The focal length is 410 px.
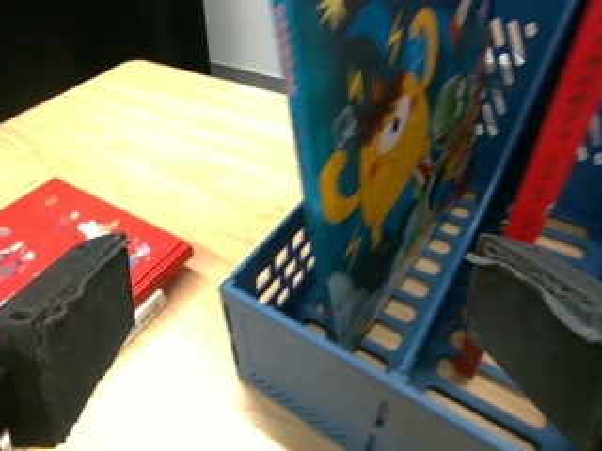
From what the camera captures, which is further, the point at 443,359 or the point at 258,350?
the point at 443,359

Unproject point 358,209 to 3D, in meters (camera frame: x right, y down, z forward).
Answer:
(0.027, -0.008, 0.203)

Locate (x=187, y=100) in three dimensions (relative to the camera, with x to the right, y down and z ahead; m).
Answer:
(-0.145, -0.159, 0.507)

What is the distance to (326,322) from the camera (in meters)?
0.22

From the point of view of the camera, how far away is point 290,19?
128mm

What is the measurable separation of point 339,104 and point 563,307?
11.3 cm

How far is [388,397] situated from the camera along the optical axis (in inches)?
6.25

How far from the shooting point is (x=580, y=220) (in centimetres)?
34.0

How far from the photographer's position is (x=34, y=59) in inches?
53.79

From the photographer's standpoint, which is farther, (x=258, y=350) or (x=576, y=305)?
(x=258, y=350)

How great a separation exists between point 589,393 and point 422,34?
184 mm

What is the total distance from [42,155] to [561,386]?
19.25 inches

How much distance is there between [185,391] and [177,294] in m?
0.07

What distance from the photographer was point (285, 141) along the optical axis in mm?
435

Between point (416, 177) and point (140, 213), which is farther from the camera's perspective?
point (140, 213)

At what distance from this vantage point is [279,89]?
1.78m

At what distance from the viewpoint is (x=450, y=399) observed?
23.9 cm

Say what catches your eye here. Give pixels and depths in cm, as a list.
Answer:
- colourful book (386,160): 21.4 cm
